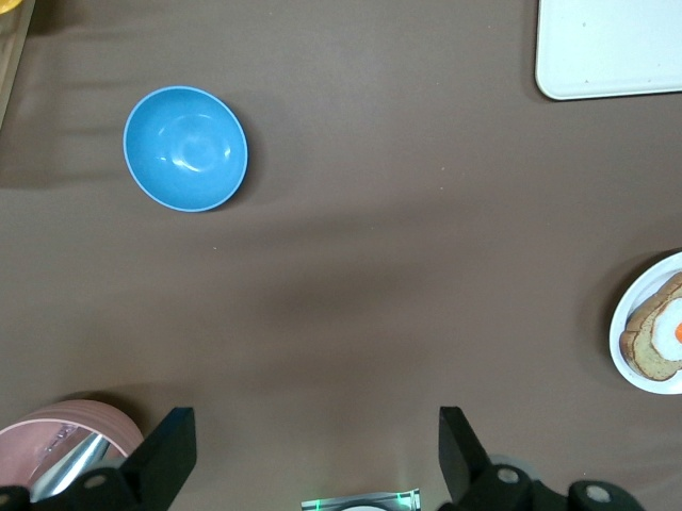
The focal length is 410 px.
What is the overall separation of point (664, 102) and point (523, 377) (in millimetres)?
409

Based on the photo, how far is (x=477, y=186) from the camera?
20.97 inches

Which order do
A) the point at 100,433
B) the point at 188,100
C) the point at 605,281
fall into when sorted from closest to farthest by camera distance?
the point at 188,100
the point at 100,433
the point at 605,281

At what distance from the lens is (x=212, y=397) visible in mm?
606

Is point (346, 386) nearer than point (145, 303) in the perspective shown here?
No

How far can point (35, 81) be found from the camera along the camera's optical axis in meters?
0.479

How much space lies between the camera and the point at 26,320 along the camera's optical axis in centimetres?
56.1

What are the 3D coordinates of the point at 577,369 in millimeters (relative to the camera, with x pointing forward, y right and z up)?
(618, 351, -166)

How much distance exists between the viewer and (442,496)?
26.59 inches

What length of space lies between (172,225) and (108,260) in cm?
10.1

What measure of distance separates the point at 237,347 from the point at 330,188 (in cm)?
26.0

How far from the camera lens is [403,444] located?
2.108 ft

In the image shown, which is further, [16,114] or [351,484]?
[351,484]

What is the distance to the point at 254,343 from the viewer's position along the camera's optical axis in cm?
58.4

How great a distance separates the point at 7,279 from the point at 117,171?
216mm

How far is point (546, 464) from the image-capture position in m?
0.666

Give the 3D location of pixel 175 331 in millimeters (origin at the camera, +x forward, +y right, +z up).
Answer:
(574, -236, -100)

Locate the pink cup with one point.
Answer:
(76, 426)
